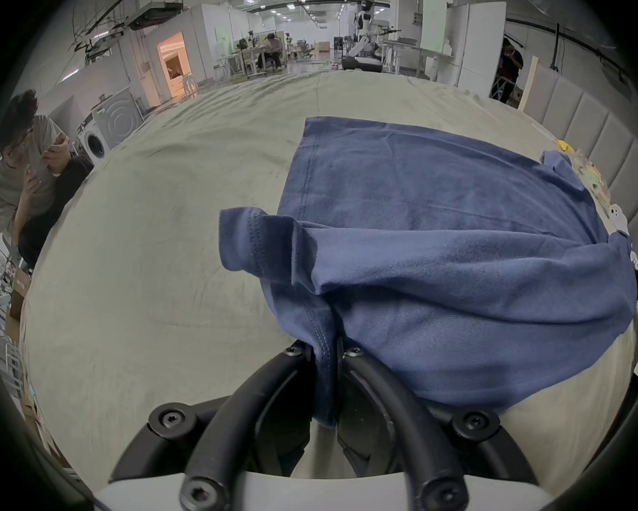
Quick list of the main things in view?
Blue garment, black gripper fingers, bed with pale sheet, padded headboard, seated person, white front-loading machine
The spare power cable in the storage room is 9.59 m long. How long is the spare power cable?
The spare power cable is 9.59 m long.
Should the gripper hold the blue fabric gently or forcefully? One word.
Gently
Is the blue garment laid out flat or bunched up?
It's partly spread out, with one section folded over and bunched near the gripper.
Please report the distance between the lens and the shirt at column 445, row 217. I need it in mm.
Depth: 126 millimetres.
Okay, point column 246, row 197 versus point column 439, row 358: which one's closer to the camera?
Looks like point column 439, row 358.
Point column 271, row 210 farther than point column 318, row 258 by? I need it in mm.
Looks like 37 millimetres.
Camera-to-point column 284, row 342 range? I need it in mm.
It's 99 millimetres away.
